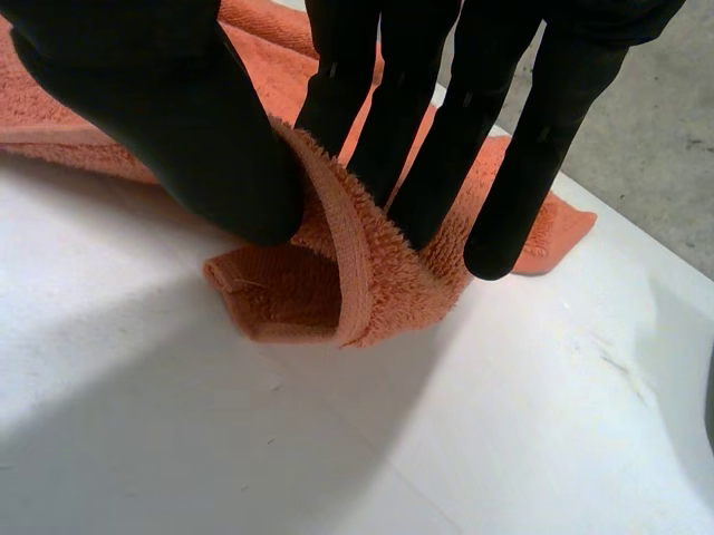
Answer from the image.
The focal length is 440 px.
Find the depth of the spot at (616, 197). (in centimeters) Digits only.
55.1

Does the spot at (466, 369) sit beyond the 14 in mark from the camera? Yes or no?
no

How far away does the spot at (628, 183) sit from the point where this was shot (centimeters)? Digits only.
54.0

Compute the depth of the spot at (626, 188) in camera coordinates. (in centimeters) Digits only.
54.3

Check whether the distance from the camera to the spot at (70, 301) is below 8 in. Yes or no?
yes

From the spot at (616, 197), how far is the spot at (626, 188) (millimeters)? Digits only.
15

